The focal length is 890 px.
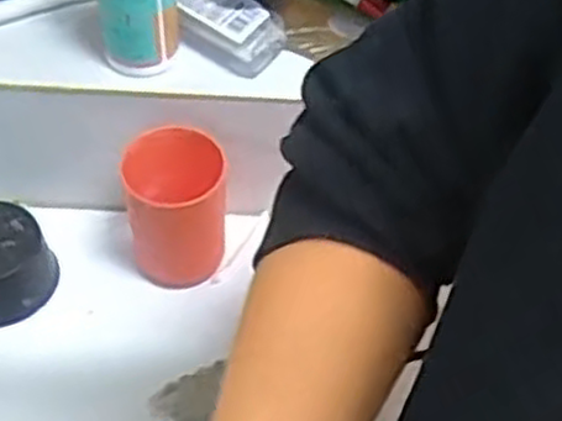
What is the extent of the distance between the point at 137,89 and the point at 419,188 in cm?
34.0

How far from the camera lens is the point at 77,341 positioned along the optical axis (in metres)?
0.617

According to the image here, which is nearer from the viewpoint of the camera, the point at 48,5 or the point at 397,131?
the point at 397,131

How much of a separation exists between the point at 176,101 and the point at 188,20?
0.181ft

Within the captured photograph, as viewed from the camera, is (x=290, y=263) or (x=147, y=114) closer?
(x=290, y=263)

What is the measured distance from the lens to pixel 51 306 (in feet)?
2.051

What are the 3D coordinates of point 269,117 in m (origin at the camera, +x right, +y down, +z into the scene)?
(-0.007, -0.063, 0.612)

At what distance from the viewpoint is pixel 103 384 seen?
62.2 centimetres

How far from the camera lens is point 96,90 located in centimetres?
59.3

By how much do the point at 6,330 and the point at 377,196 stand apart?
376 millimetres

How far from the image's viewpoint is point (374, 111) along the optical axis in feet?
1.063

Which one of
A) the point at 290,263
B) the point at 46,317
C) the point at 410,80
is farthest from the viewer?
the point at 46,317

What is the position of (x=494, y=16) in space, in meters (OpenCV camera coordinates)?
(0.069, -0.063, 0.286)

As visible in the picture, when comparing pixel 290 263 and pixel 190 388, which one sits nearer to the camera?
pixel 290 263

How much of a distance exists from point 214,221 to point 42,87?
5.54 inches

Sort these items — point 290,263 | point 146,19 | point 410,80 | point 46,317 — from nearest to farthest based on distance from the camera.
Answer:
1. point 410,80
2. point 290,263
3. point 146,19
4. point 46,317

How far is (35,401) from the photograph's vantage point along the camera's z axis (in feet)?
2.043

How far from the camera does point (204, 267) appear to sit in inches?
24.51

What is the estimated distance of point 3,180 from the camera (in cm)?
65.1

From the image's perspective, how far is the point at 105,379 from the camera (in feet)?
2.035

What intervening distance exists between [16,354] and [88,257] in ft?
0.272

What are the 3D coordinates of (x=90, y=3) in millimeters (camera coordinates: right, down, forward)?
(-132, -145, 634)
